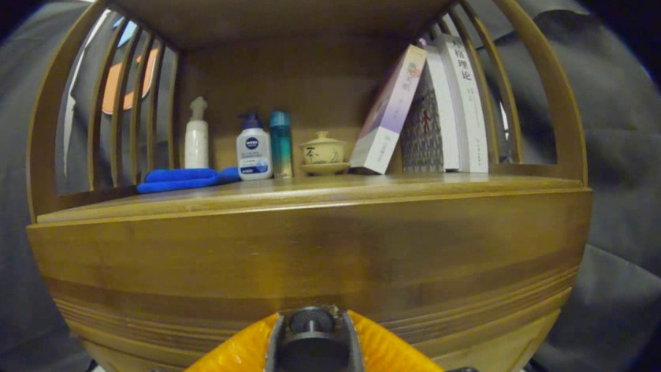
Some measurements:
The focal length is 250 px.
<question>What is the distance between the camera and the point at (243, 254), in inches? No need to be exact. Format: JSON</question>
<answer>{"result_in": 5}</answer>
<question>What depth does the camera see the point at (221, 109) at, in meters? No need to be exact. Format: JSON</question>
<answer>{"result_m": 0.47}</answer>
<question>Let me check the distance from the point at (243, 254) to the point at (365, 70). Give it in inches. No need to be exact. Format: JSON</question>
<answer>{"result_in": 20}</answer>
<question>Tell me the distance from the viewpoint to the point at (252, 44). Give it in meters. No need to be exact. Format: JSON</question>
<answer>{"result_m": 0.46}</answer>
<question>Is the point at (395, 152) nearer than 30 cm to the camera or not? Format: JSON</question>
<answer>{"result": false}</answer>
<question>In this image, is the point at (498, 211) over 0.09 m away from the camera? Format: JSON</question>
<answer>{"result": true}</answer>
